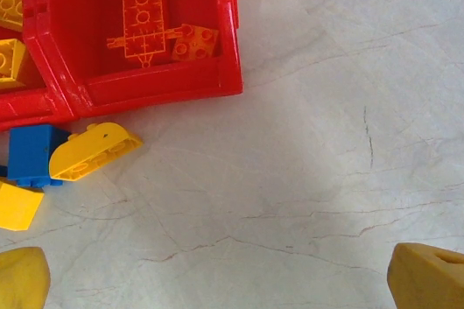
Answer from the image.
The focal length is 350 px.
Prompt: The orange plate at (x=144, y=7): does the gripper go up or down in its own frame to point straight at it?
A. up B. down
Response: A.

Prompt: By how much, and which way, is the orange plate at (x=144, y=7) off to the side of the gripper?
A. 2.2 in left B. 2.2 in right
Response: A.

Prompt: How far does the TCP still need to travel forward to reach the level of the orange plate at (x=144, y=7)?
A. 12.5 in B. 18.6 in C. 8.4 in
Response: C.

